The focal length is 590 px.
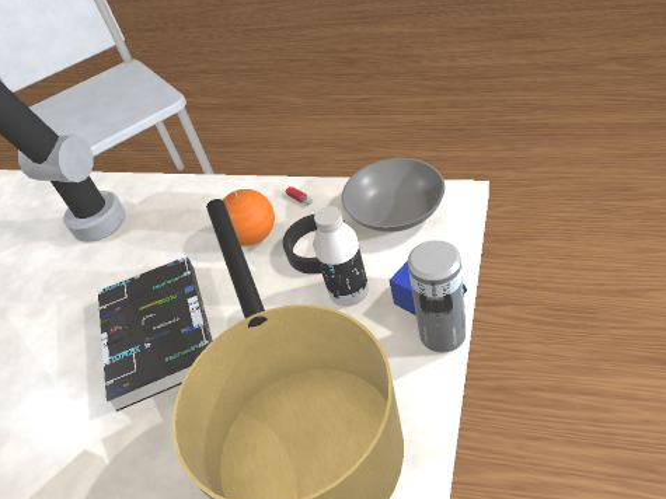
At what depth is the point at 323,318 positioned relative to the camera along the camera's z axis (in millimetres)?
601

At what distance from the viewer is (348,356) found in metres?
0.63

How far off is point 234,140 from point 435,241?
1.91 m

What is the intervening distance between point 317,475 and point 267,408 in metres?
0.10

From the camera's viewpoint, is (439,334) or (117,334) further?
(117,334)

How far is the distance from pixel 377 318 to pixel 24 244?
1.957 ft

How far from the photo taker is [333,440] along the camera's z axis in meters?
0.61

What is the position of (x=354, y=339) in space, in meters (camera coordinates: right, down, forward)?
(0.022, 0.091, 0.598)

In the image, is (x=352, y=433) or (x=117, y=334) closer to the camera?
(x=352, y=433)

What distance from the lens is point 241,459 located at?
0.62m

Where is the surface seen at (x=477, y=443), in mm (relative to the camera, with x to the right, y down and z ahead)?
(329, 441, 1335)

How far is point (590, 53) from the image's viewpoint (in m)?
2.32

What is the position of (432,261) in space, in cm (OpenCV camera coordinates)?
(9.8, 1.2, 57.6)

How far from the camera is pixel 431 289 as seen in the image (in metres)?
0.58

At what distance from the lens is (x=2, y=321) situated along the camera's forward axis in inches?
32.99

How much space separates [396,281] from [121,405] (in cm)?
34.8

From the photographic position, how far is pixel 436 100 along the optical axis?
7.564 feet

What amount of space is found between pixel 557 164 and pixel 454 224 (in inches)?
50.66

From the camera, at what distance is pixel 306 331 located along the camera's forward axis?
0.62 m

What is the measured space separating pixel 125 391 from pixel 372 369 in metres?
0.29
